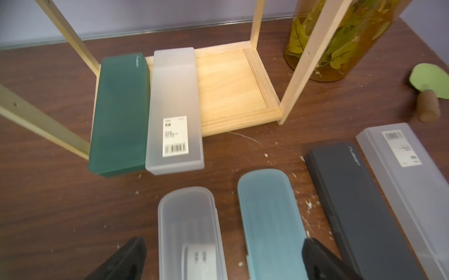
Question: How far in front of the tool tip does the barcode label sit along the gripper's axis, ignoring sideways offset? (Unit: mm) Answer in a sentence.
Answer: The along-axis distance from the fingertips to the barcode label works out to 130 millimeters.

Question: Where does the dark green pencil case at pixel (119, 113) sit, left or right, with respect to the gripper? Answer in a sentence.
Answer: The dark green pencil case lies to the gripper's left.

Question: How much more must the gripper move forward for its fingers to be level with the dark green pencil case? (Unit: mm) Answer in a sentence.
Answer: In the pointing direction, the distance still to close between the jaws and the dark green pencil case is 157 millimeters.

Question: How far left/right must the TCP travel to sit in line with the barcode label? (Unit: mm) Answer in a sentence.
Answer: In the left-right direction, the barcode label is displaced from the claw by 64 millimeters to the left.

